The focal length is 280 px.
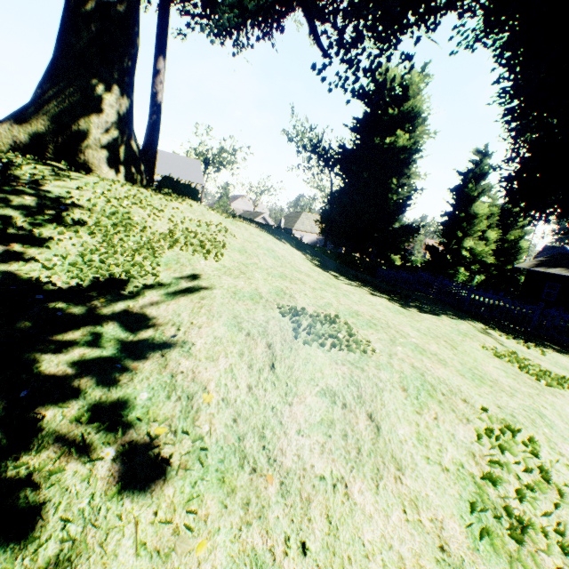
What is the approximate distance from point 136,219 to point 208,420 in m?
5.64

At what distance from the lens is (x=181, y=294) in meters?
4.66

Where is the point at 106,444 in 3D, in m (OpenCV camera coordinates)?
(-1.43, 1.29, 2.28)

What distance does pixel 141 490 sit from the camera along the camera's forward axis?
82.2 inches

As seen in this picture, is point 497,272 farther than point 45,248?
Yes

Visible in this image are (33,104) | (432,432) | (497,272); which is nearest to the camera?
(432,432)

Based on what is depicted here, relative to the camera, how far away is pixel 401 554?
214cm

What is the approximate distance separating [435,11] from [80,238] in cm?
1958

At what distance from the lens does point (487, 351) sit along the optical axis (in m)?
5.84

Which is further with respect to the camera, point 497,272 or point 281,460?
point 497,272

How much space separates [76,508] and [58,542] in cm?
18

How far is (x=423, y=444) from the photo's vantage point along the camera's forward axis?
289cm

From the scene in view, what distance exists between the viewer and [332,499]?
2.30 meters

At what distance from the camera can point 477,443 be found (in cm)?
294

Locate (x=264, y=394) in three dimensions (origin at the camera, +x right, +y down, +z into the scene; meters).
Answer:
(-0.22, 1.22, 3.15)

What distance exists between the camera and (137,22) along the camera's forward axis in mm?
8867

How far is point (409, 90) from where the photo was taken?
31.7 metres

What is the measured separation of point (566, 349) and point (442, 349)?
308 inches

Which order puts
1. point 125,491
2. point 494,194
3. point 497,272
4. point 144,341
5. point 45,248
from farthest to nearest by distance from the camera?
1. point 497,272
2. point 494,194
3. point 45,248
4. point 144,341
5. point 125,491

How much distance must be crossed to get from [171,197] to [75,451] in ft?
29.6

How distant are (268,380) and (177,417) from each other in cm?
106

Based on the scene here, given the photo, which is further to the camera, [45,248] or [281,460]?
[45,248]

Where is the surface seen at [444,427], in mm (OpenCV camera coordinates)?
(1720, 1538, 3066)
